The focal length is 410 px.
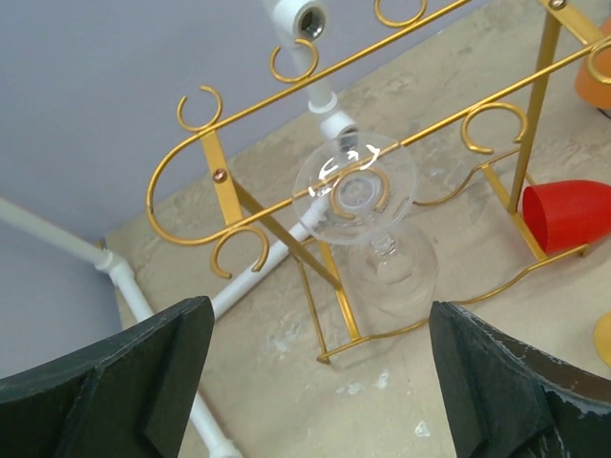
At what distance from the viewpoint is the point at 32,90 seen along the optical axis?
541 millimetres

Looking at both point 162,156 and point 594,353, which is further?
point 162,156

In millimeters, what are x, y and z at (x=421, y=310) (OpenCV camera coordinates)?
(147, 103, 506)

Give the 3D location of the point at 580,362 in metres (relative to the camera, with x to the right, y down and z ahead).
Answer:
(0.302, 0.146, 0.420)

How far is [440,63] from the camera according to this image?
66.4 cm

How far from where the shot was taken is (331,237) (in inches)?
8.25

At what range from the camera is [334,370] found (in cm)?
51.3

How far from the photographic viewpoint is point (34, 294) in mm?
572

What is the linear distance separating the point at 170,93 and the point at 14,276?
31.9 cm

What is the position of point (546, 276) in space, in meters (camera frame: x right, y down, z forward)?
(0.291, 0.057, 0.469)

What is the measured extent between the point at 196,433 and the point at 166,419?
1.605 ft

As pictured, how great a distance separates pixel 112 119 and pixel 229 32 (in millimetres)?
209

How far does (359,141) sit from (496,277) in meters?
0.351

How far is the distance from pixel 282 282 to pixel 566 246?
36.6 cm

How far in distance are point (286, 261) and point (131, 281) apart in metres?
0.253

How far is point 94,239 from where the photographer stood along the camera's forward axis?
0.766 metres

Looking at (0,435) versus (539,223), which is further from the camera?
(539,223)

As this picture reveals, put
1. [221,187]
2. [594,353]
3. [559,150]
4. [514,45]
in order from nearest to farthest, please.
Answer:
1. [221,187]
2. [594,353]
3. [559,150]
4. [514,45]

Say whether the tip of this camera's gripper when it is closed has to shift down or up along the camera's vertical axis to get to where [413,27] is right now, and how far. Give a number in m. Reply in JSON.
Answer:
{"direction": "up", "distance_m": 0.156}

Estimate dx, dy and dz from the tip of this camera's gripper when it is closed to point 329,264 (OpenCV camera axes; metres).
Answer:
(0.028, 0.022, 0.391)

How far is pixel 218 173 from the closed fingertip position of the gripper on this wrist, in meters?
0.143

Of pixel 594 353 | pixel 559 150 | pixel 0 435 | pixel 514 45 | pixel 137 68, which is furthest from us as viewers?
pixel 514 45

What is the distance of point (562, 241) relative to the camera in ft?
1.390

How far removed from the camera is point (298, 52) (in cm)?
39.0

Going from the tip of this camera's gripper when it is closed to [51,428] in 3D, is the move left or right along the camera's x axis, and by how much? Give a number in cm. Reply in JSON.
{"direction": "left", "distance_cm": 4.5}

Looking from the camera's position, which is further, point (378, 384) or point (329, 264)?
point (329, 264)

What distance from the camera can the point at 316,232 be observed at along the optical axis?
213mm
